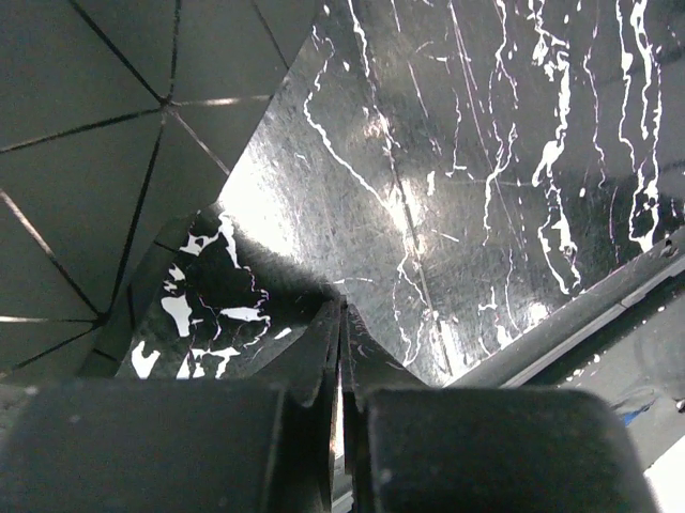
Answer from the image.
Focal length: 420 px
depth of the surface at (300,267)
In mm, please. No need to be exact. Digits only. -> 143
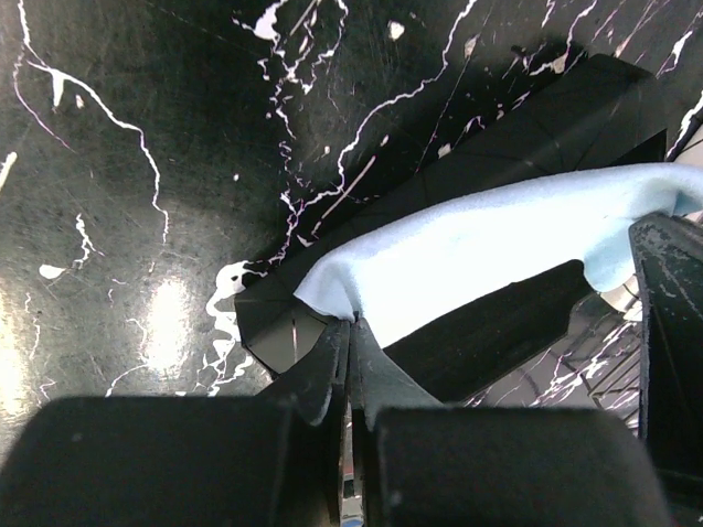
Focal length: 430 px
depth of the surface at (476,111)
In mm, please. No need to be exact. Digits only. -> 150
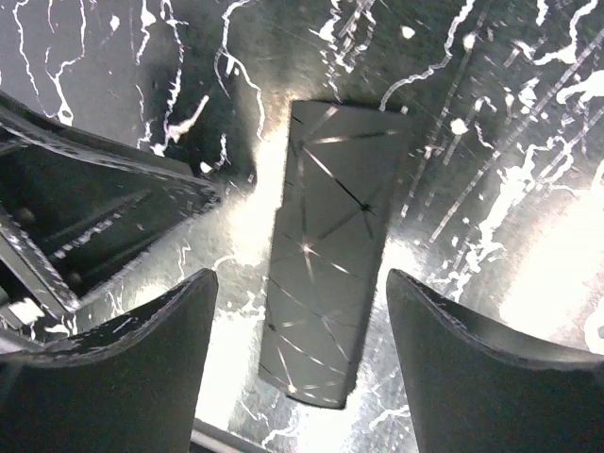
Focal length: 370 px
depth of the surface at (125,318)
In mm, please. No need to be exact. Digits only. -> 96
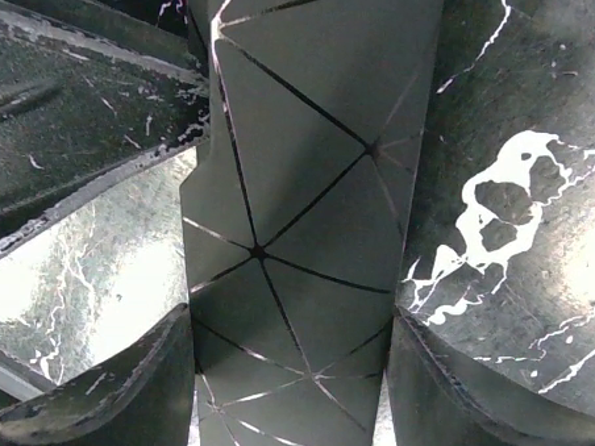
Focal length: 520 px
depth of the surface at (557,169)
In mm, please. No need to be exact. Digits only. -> 136
